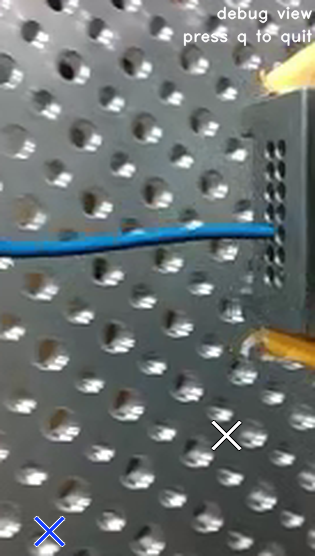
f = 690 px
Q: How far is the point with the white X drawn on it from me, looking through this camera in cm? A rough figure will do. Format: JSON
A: {"value_cm": 22}
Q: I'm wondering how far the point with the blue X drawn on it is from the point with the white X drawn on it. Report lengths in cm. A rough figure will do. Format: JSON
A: {"value_cm": 6}
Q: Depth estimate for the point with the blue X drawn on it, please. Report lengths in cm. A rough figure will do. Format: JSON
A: {"value_cm": 20}
